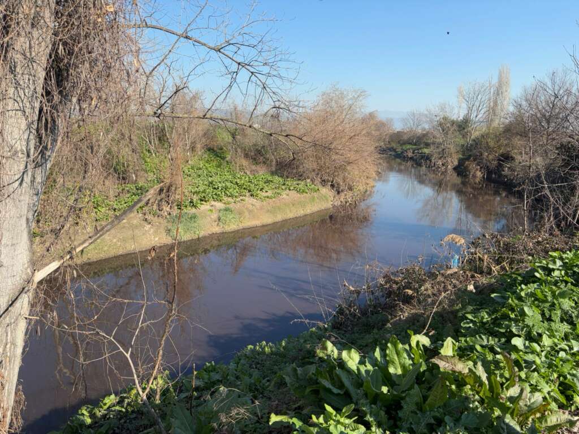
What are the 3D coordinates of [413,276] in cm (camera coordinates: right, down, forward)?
(253, 121, 861)

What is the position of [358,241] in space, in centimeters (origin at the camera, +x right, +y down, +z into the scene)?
(265, 93, 1631)

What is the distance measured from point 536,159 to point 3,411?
44.1ft

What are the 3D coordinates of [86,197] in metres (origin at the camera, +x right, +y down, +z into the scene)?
(-2.56, -0.25, 5.32)

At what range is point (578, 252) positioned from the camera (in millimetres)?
6633

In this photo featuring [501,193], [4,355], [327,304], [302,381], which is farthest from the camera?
[501,193]

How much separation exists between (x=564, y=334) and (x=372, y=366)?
6.62 ft

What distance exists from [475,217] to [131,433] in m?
18.6

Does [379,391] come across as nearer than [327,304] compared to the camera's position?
Yes

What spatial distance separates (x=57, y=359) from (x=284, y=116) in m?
6.42

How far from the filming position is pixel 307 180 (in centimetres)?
2361

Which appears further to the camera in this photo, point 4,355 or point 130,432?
point 130,432

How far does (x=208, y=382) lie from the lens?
18.4 ft

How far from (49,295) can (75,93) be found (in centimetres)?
857

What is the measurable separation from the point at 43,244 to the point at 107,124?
1.28m

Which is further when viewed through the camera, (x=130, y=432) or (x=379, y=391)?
(x=130, y=432)

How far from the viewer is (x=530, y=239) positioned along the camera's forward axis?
28.8 ft

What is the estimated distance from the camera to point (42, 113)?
3.07 metres

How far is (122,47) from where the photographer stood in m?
3.39

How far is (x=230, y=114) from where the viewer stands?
18.2 feet

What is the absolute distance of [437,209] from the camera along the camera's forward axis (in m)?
22.0

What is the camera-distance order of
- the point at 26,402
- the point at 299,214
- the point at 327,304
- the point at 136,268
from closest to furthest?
the point at 26,402, the point at 327,304, the point at 136,268, the point at 299,214

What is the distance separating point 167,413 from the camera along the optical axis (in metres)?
4.61
